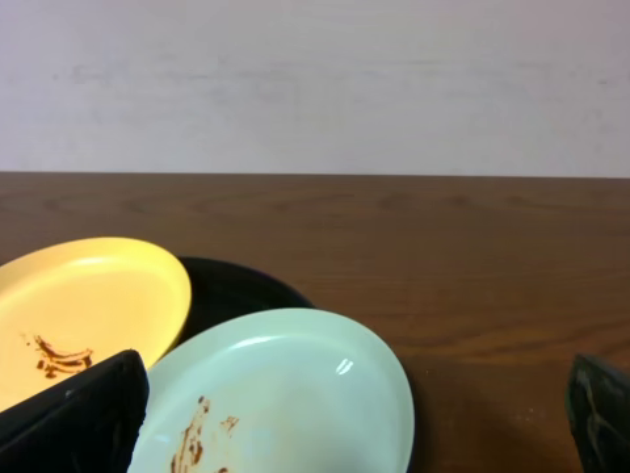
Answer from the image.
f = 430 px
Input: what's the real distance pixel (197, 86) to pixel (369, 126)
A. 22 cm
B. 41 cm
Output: A. 22 cm
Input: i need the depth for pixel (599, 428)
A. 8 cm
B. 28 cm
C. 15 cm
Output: A. 8 cm
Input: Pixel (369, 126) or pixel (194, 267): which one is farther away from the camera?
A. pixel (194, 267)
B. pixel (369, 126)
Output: B. pixel (369, 126)
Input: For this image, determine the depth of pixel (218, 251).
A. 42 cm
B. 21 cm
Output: A. 42 cm
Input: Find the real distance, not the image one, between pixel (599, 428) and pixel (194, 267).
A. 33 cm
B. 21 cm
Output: A. 33 cm
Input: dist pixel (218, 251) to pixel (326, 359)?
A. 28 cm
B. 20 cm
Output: B. 20 cm
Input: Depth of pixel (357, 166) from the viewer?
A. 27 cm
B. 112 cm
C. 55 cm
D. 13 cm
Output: C. 55 cm
